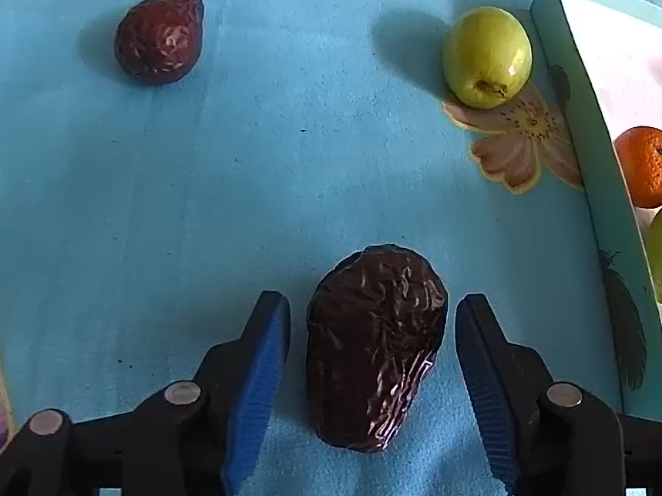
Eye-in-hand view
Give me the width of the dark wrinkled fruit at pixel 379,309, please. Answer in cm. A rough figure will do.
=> 3 cm
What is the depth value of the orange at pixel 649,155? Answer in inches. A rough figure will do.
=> 7 in
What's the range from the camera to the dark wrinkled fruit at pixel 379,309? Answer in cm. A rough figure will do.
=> 11 cm
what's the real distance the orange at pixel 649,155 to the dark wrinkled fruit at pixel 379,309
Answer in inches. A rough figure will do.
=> 5 in
